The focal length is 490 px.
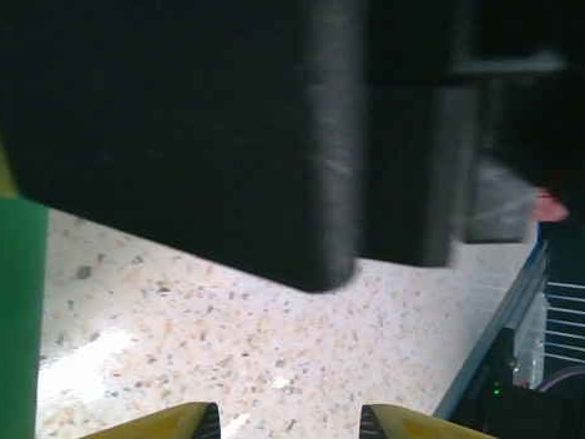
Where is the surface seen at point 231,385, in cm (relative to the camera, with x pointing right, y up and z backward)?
(-2.0, -5.5, -15.6)

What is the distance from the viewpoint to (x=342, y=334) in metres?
0.21

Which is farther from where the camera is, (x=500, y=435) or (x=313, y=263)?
(x=500, y=435)

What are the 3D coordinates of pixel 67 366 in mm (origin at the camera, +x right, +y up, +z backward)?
(-52, -34, -109)

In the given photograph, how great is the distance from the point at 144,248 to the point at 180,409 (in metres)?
0.05

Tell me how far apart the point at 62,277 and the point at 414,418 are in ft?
0.26

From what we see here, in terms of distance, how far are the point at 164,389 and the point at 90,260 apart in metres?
0.04

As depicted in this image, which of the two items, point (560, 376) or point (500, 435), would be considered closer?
point (500, 435)

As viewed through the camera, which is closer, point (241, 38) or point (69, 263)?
point (241, 38)

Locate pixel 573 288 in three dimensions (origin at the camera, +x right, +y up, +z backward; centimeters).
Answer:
(36.8, -9.1, -63.4)

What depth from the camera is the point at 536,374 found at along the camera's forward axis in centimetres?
64.0

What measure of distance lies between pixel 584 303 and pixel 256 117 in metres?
0.72

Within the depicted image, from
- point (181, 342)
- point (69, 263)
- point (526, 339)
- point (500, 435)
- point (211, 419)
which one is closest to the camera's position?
point (211, 419)

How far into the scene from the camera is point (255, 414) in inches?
6.55

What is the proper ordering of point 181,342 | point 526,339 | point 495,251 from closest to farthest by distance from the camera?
point 181,342 → point 495,251 → point 526,339

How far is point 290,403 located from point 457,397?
9.03 inches

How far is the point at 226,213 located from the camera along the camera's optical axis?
0.147ft

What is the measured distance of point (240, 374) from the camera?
15.9 centimetres

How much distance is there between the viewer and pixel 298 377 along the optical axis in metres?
0.19

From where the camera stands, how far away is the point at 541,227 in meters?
0.64

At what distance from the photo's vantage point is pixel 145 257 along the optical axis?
12.6 cm

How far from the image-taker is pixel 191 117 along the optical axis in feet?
0.14

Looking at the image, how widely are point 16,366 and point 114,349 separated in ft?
0.08
